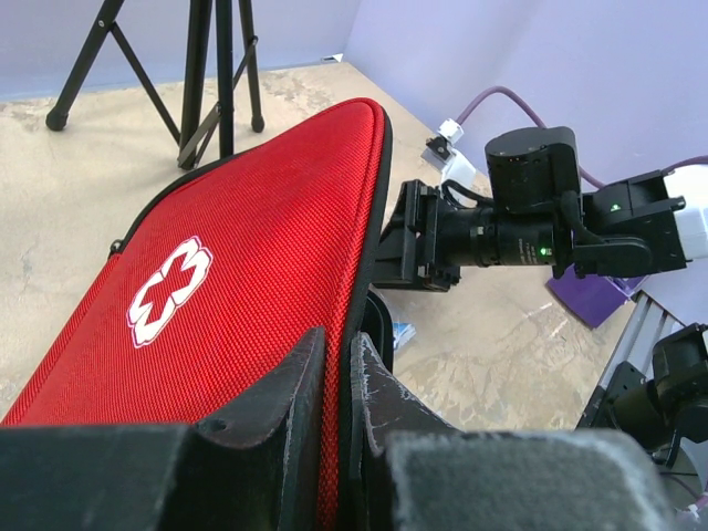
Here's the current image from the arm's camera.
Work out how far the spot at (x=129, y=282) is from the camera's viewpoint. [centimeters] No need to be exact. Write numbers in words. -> Twenty-three centimetres
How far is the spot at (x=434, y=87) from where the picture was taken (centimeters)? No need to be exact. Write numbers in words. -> Seventy-nine centimetres
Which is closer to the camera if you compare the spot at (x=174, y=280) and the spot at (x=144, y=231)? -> The spot at (x=174, y=280)
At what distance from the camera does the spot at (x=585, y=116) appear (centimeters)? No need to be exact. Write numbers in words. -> Sixty-five centimetres
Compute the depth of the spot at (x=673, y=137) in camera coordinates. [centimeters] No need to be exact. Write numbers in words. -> Fifty-nine centimetres
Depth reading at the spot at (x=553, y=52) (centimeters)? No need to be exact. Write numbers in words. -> Sixty-five centimetres
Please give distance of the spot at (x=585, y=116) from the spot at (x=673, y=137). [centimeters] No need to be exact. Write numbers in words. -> Twelve centimetres
